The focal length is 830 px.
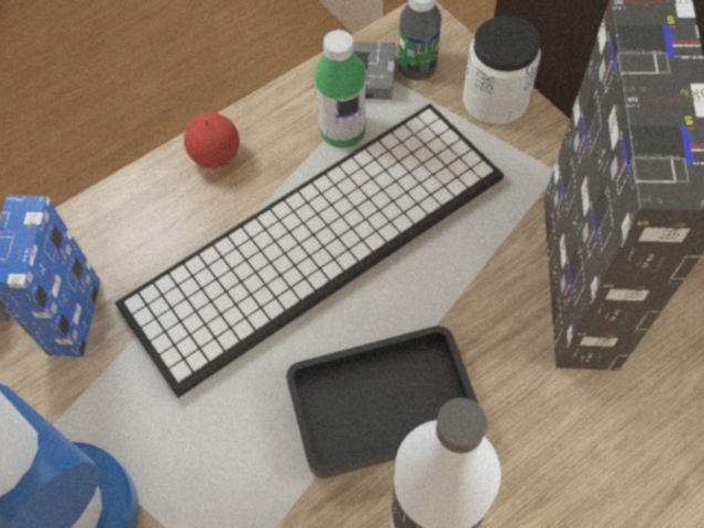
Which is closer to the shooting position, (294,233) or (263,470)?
(263,470)

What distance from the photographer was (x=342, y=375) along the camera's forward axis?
0.837m

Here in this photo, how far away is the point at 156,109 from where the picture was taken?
7.142 feet

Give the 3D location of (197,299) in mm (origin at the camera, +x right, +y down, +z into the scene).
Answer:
(-163, 38, 866)

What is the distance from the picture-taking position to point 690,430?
80.8cm

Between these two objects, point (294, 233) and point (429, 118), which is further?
point (429, 118)

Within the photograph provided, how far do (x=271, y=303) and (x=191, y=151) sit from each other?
20.5 cm

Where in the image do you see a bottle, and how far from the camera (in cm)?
[446, 471], 55.3 cm

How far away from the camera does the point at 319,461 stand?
2.613ft

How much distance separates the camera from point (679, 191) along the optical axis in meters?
0.582

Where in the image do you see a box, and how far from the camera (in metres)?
[633, 184], 0.595 metres

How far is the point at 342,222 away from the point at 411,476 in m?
0.380

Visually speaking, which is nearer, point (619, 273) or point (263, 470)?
point (619, 273)

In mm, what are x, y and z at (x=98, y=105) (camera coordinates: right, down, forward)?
(-681, -427, 2190)

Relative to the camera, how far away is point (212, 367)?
0.833 metres

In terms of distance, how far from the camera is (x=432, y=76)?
40.30 inches

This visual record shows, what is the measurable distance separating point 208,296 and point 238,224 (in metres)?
0.092

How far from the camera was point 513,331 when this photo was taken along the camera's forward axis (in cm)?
86.0

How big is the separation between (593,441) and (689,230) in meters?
0.283
